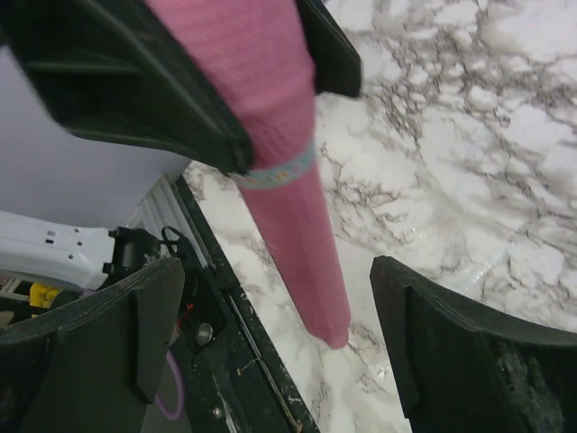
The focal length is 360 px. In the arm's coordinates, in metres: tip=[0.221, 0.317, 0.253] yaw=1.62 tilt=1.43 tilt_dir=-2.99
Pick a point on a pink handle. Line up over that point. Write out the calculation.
Pink handle: pixel (302, 234)
Where the gripper would land: (315, 286)
Error right in the picture ≈ 0.013 m (as if seen from straight overhead; perspective puts the point's pixel left of the landing spot)
Error up in the picture ≈ 0.010 m
Picture right, in the arm's axes = (cos(yaw), sin(yaw)) = (cos(1.62), sin(1.62)) = (-0.049, 0.999)
Picture up, in the arm's axes = (-sin(yaw), cos(yaw)) = (-0.999, -0.049)
Move = error right * picture right + error up * picture up = 0.013 * (-0.049, 0.999) + 0.010 * (-0.999, -0.049) = (-0.011, 0.012) m
Goal = tip + move = (0.221, 0.317) + (-0.011, 0.012) = (0.210, 0.329) m
Length of the move = sqrt((-0.011)^2 + 0.012^2) = 0.016 m
Lined up before the move (within 0.02 m)? 0.016 < 0.02, so yes
